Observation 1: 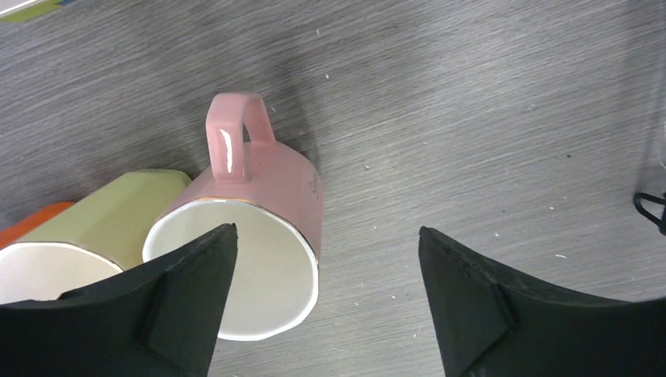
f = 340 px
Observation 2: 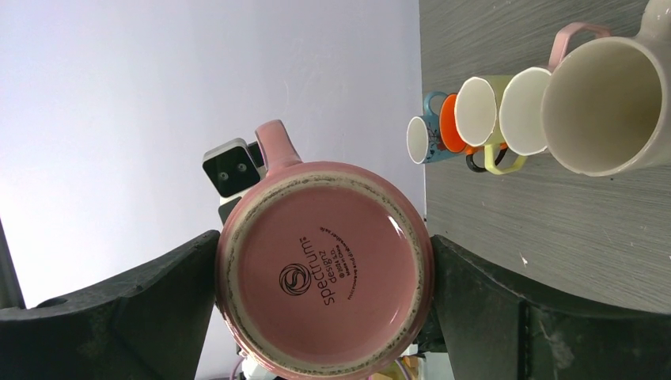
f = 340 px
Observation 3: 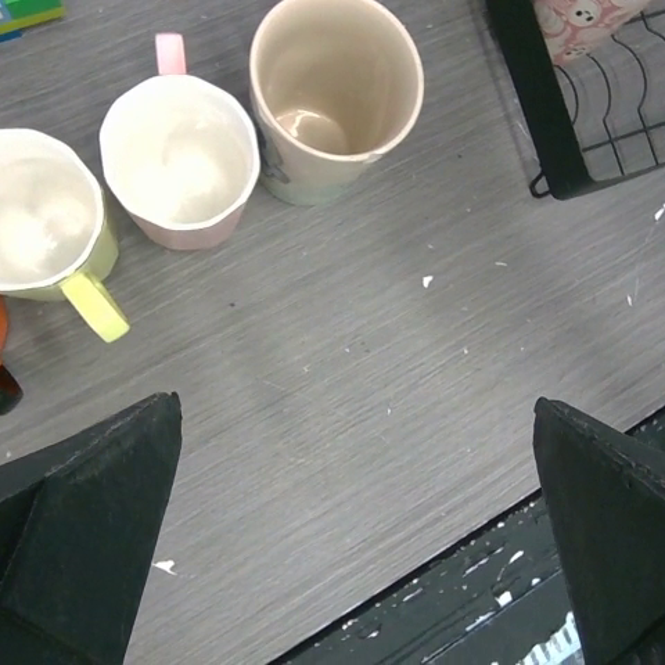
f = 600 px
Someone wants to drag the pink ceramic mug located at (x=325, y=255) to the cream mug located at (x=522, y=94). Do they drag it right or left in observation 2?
Right.
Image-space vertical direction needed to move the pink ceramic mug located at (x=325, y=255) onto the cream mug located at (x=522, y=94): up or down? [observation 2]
Up.
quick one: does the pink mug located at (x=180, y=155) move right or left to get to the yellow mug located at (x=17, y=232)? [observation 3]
Left.
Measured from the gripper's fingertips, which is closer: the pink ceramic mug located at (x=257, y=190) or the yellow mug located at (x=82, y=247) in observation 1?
The pink ceramic mug.
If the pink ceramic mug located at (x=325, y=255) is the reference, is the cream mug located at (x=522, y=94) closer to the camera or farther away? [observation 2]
Farther.
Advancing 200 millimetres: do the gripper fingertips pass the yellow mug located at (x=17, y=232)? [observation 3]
Yes.
